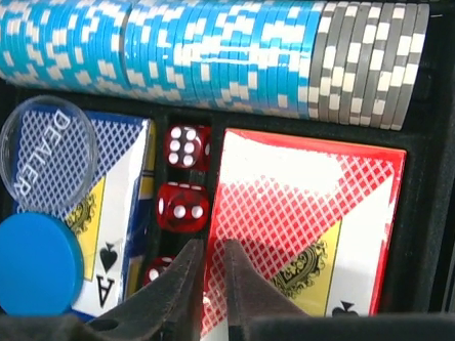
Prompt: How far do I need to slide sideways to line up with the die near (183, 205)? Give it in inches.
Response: left 0.5 inches

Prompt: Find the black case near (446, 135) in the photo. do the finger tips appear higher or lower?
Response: lower

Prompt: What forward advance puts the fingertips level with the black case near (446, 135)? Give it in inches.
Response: 0.3 inches

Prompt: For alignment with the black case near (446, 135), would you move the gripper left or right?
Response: right

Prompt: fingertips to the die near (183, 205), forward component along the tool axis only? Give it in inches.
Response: 0.7 inches

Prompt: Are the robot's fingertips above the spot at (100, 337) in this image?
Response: yes

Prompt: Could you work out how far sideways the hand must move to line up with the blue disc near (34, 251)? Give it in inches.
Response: left 3.2 inches

